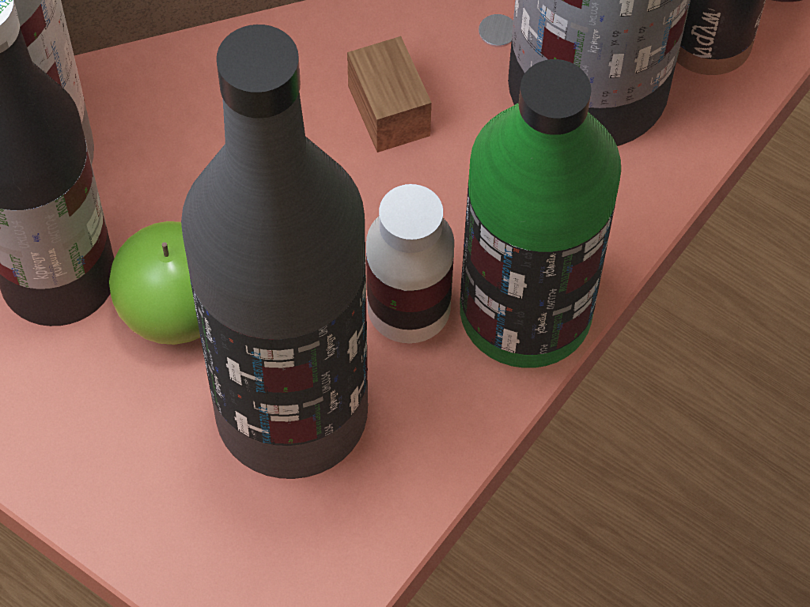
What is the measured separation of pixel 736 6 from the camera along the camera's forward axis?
3.389 ft

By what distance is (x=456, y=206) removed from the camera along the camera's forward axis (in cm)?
104.7

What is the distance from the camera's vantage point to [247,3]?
1.096 metres

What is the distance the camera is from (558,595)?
5.850ft

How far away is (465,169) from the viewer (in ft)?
3.471

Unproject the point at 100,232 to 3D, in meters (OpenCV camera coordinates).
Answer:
(-0.149, -0.035, 0.975)

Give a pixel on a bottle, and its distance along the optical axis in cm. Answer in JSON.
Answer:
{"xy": [410, 265], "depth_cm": 94.5}

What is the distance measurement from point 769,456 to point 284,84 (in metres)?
1.210

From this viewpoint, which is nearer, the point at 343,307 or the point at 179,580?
the point at 343,307

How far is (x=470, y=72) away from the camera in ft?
3.567

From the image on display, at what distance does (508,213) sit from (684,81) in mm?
244

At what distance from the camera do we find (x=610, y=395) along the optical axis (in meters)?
1.876

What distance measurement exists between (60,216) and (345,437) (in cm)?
17.1

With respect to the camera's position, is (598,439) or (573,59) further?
(598,439)

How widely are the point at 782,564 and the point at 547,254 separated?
975 millimetres

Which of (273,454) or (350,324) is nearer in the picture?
(350,324)

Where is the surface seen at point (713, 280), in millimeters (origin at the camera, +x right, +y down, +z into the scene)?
(299, -23, 1936)

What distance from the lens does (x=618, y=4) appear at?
95.1 cm
